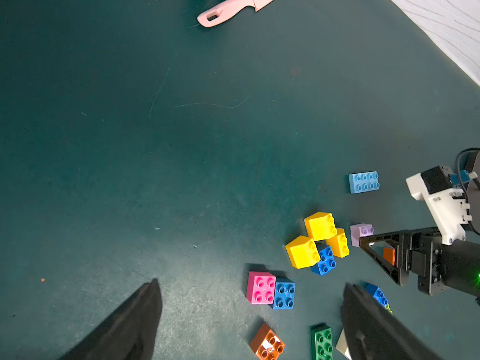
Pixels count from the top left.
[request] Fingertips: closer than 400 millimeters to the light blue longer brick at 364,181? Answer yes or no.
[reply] yes
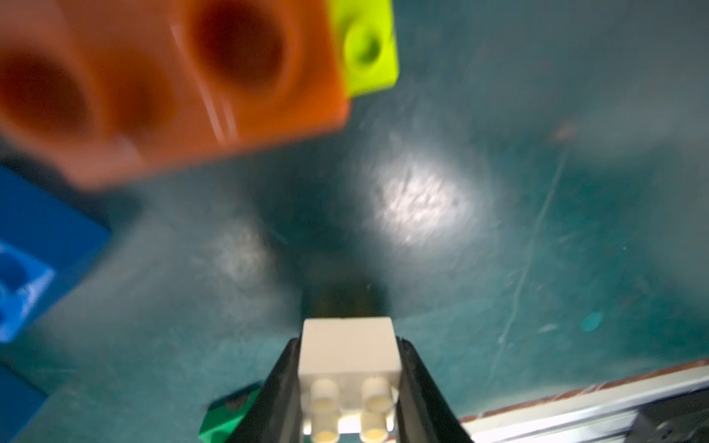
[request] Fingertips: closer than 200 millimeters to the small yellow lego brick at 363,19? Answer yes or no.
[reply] yes
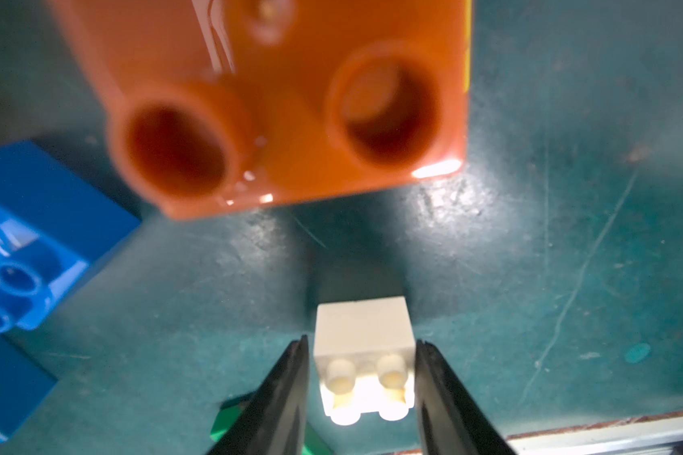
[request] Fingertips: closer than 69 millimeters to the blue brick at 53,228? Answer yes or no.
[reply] no
